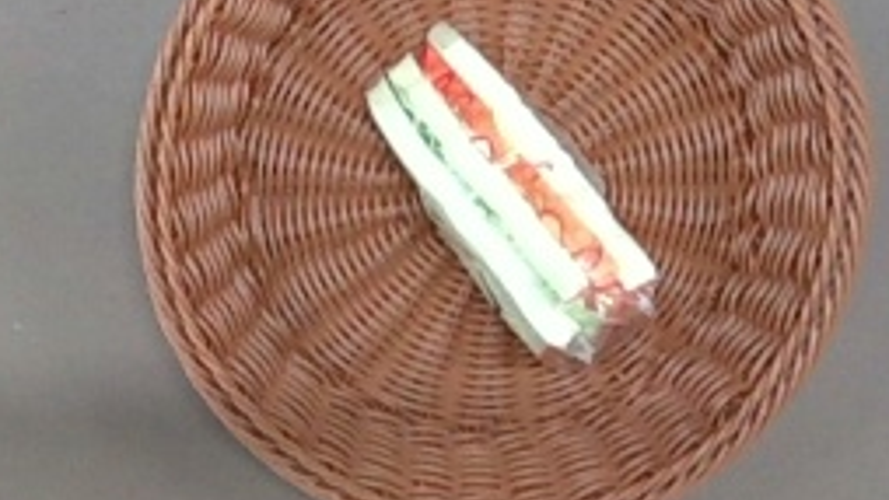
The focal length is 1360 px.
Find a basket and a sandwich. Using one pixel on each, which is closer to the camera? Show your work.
Basket: pixel (278, 267), depth ≈ 59.5 cm
Sandwich: pixel (512, 197), depth ≈ 50.4 cm
Compare the depths: 50.4 < 59.5
Closer: sandwich
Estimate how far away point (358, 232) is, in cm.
59.0
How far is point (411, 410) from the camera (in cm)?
60.6
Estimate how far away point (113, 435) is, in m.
0.626
